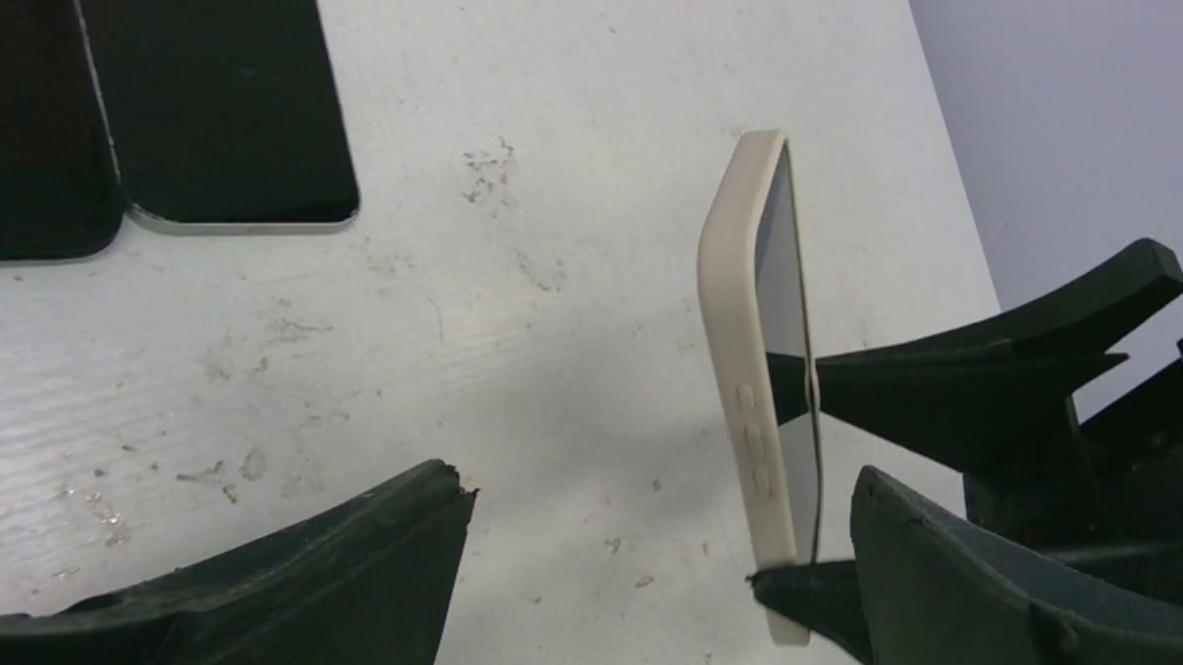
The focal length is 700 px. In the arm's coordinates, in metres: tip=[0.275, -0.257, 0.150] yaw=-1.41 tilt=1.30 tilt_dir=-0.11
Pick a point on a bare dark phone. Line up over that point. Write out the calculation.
Bare dark phone: at (57, 206)
Spot straight below the gripper: (388, 527)
Error right in the picture ~ -0.108 m
Error up in the picture ~ 0.079 m
Picture right, in the arm's axes = (cos(yaw), sin(yaw)) = (cos(-1.41), sin(-1.41)) = (0.160, -0.987)
Picture up, in the arm's axes = (-sin(yaw), cos(yaw)) = (0.987, 0.160)
Move = error right * picture right + error up * picture up = -0.108 * (0.160, -0.987) + 0.079 * (0.987, 0.160) = (0.061, 0.119) m
New position = tip + move = (0.275, -0.257) + (0.061, 0.119) = (0.336, -0.138) m
Length of the move = sqrt(0.061**2 + 0.119**2) = 0.134 m
Lined up to begin with (within 0.02 m)? 0.134 >= 0.02, so no
